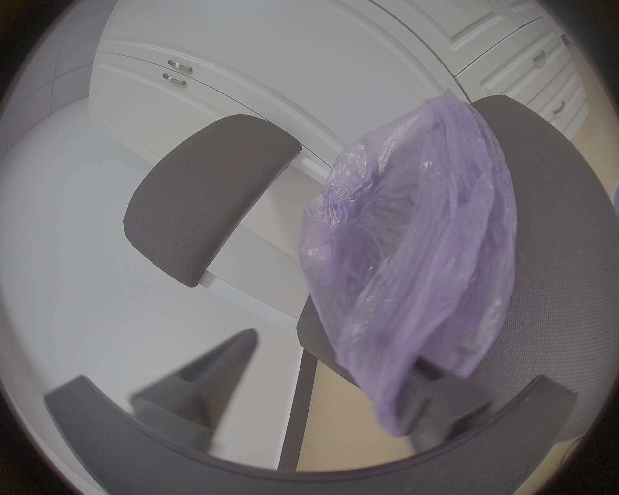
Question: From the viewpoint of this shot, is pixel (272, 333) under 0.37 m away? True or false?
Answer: False.

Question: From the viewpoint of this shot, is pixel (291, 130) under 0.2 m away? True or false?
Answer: False.

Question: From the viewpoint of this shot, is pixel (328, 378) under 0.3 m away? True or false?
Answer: False.

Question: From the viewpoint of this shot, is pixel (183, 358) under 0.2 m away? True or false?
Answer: False.

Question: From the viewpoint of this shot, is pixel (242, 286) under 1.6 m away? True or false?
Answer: True.

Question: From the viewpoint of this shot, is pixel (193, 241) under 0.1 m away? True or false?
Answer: False.

